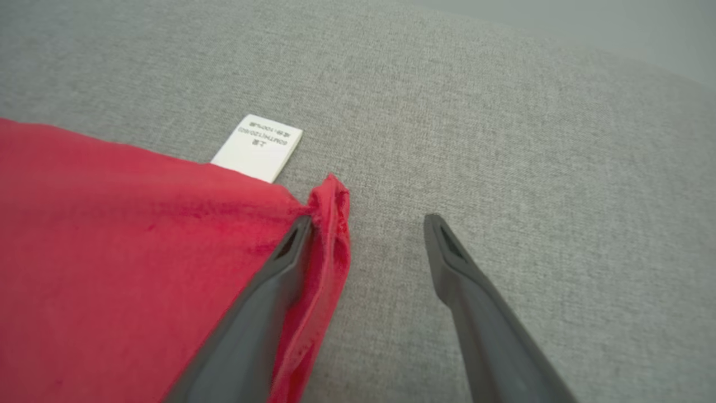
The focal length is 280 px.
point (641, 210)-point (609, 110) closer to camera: point (641, 210)
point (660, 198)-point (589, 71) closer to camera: point (660, 198)
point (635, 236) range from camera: 12.1 cm
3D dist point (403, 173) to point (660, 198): 13.5 cm
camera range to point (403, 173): 12.2 cm
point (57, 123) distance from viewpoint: 11.5 cm
